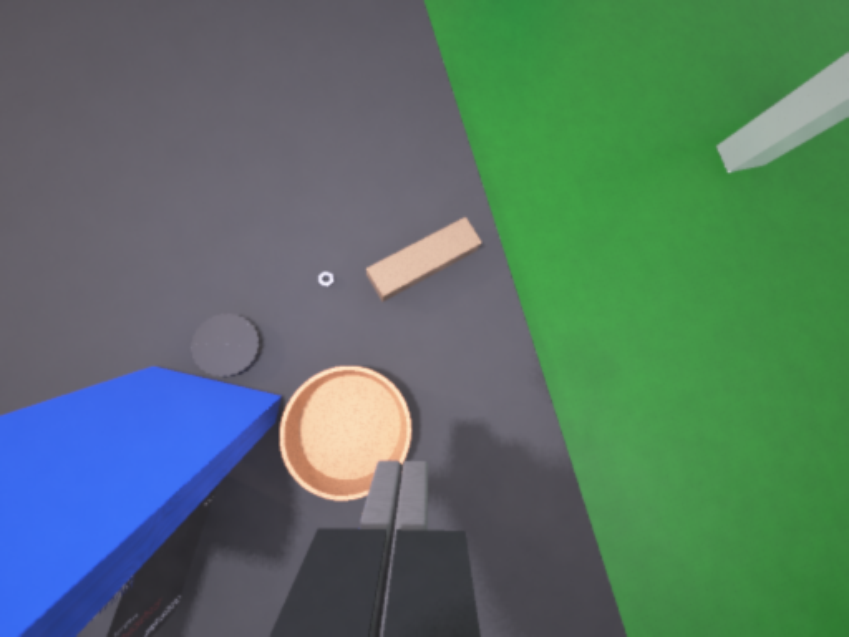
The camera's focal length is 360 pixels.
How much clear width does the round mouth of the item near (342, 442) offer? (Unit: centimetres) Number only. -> 9.8
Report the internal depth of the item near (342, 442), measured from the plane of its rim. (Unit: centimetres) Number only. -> 3.8
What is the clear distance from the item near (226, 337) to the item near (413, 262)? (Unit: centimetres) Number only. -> 11.5
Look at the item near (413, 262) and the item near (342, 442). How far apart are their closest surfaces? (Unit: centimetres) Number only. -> 7.0
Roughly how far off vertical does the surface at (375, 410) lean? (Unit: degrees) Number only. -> 90
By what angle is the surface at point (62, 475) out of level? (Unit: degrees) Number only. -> 73
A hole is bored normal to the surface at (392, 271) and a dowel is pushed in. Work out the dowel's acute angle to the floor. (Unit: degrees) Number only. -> 90
